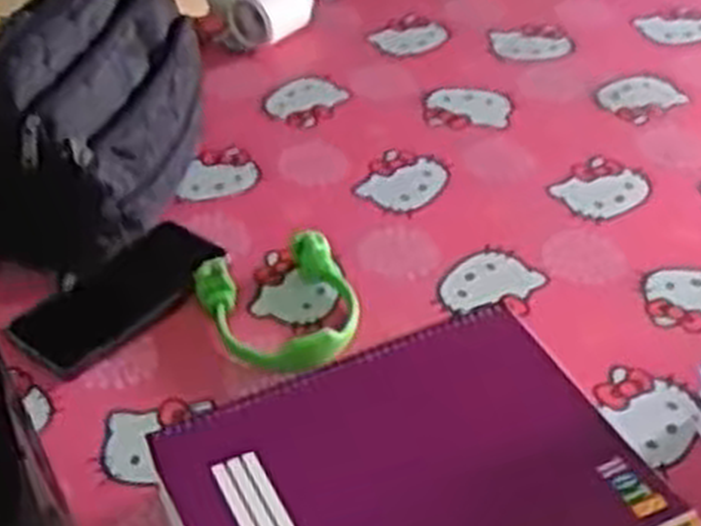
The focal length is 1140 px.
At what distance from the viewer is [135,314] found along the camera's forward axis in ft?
2.83

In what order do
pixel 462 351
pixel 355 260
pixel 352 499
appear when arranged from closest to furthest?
pixel 352 499, pixel 462 351, pixel 355 260

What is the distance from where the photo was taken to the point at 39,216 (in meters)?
0.86

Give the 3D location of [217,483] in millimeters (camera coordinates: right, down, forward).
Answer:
(-76, 127, 654)

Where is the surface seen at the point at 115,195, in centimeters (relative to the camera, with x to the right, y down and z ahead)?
(-17.5, -5.0, 85.1)

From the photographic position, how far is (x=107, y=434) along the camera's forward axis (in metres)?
0.76

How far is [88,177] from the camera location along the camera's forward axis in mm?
838

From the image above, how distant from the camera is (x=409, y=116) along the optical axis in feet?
3.41

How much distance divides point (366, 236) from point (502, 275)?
0.404 feet

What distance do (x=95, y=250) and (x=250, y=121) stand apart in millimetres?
237

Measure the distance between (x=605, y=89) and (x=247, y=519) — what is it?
590mm

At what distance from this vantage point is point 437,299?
85.2cm

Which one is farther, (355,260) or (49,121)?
(355,260)

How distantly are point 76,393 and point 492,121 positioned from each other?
0.46 m

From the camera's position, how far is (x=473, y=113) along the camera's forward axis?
1.04m

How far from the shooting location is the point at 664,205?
0.94 m

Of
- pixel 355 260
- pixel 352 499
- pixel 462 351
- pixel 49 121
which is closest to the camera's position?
pixel 352 499

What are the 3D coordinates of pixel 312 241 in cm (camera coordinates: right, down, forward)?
(-2.8, -1.6, 85.5)

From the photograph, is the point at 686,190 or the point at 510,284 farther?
the point at 686,190

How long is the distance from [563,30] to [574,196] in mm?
288

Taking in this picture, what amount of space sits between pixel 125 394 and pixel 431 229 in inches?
11.20

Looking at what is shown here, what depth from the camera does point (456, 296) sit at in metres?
0.85
